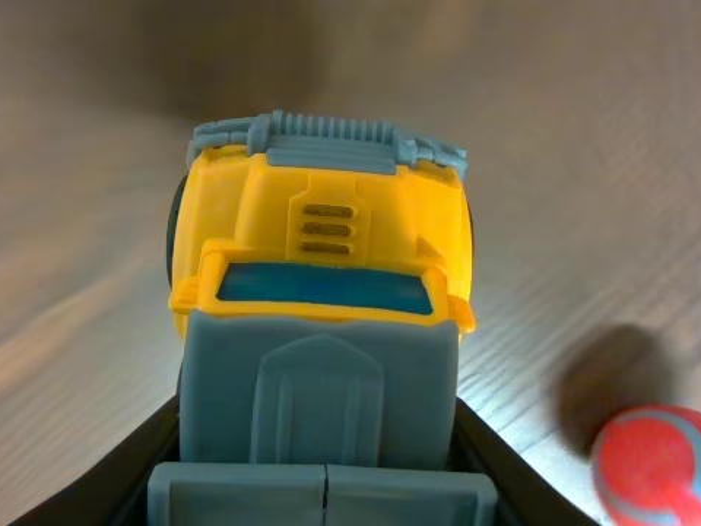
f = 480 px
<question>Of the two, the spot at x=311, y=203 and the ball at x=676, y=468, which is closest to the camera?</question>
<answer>The spot at x=311, y=203.</answer>
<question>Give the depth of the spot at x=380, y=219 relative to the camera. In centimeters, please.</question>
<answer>7.8 centimetres.</answer>
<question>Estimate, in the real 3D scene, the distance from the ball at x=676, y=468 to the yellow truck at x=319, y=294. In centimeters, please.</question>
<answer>17.7 centimetres.</answer>
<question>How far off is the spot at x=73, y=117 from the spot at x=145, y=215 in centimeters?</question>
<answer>4.2 centimetres.</answer>
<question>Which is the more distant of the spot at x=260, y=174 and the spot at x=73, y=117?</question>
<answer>The spot at x=73, y=117.</answer>
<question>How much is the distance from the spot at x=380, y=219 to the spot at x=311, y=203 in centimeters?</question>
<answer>1.1 centimetres.</answer>
